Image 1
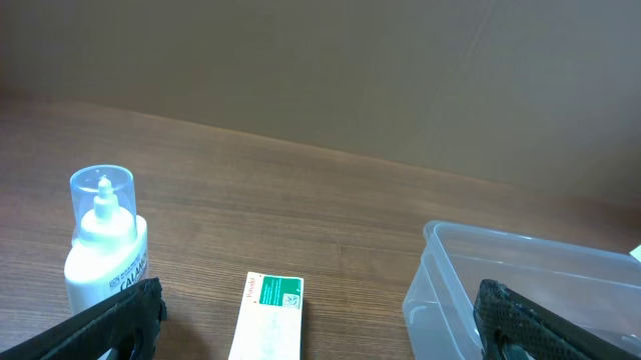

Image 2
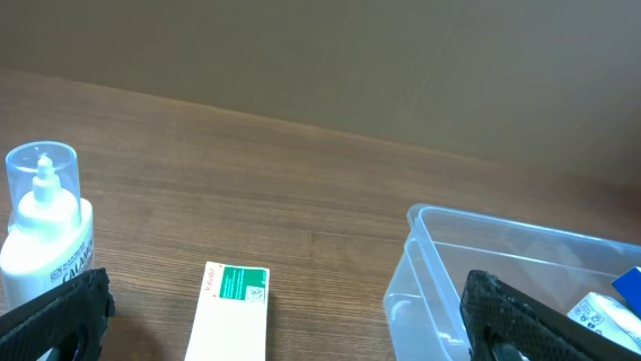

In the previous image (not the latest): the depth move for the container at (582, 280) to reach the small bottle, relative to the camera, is closer
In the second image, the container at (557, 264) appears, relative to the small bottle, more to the right.
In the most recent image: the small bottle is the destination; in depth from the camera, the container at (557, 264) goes closer
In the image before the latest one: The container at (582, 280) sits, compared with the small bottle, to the right in the photo.
